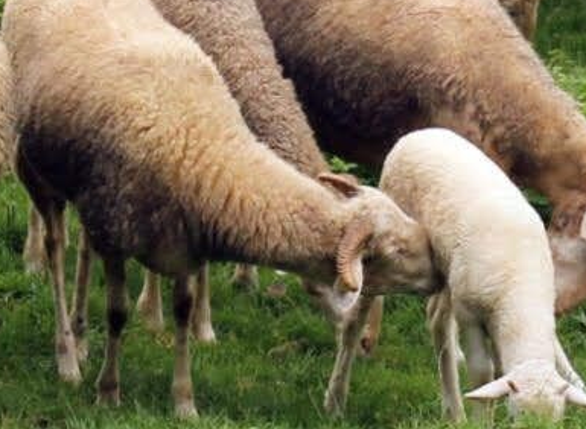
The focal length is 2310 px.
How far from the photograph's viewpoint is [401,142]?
33.1 ft

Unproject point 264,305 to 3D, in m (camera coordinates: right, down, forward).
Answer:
(-0.14, 0.45, 11.47)

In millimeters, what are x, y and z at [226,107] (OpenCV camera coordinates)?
(-284, -455, 9777)

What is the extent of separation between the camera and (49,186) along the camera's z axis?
10.4 meters

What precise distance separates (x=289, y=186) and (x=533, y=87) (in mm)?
1781

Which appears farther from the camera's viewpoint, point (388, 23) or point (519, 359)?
point (388, 23)

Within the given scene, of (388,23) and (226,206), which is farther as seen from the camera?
(388,23)

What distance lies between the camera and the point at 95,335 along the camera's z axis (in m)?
11.1

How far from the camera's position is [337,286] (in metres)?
9.23

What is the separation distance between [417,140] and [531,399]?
162cm

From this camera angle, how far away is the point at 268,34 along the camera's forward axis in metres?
11.6

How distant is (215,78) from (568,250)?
5.78ft

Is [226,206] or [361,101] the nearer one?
[226,206]

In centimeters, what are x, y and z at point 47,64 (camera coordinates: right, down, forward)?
(-107, -65, 1006)

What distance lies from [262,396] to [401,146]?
1.25m

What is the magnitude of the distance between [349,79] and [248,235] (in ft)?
6.73

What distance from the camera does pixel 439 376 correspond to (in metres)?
10.4

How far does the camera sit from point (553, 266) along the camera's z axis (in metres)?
9.84

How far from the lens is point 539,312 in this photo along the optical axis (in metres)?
9.14

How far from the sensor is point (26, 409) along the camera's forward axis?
389 inches

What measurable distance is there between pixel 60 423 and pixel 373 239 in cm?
156
